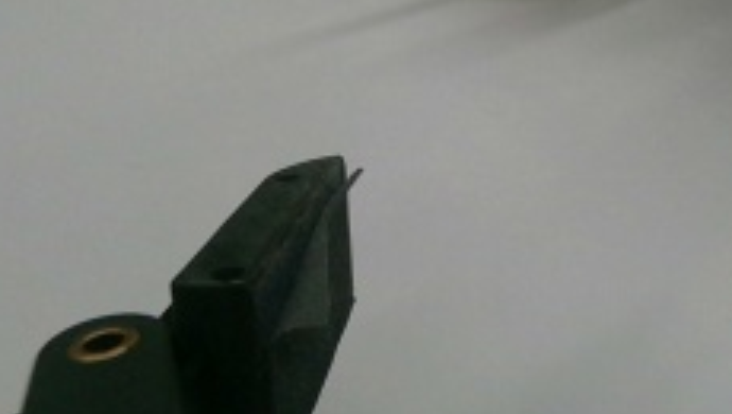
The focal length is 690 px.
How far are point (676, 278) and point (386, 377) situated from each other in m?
0.094

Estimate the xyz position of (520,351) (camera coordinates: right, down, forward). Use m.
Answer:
(0.043, 0.040, 0.187)

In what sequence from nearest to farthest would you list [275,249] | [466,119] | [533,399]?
1. [275,249]
2. [533,399]
3. [466,119]

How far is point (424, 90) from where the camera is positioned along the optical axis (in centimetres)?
27.2

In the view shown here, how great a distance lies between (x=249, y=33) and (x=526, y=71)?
11.8 centimetres

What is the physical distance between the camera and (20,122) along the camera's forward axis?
0.856ft

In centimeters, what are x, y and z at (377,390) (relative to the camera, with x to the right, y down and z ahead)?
(0.4, 4.7, 18.1)

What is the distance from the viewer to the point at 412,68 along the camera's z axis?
283 mm

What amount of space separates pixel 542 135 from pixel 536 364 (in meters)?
0.099

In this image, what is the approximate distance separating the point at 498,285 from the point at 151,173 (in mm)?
120

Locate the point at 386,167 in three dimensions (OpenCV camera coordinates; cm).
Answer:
(0.8, -1.4, 24.1)

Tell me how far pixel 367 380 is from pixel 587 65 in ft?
0.568

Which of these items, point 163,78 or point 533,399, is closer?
point 533,399

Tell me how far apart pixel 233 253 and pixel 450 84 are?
21.0 centimetres

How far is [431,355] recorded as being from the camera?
188 mm

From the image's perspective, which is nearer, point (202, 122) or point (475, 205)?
point (475, 205)

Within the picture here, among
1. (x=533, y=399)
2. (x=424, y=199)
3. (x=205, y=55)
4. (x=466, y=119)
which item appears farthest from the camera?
(x=205, y=55)

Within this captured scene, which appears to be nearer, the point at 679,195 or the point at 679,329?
the point at 679,329

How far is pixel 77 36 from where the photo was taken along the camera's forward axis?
0.299 m

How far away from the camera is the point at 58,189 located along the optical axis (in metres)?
0.236

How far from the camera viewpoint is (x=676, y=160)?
24.0cm

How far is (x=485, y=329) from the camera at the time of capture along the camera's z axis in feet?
0.630

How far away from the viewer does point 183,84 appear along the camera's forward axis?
0.275m
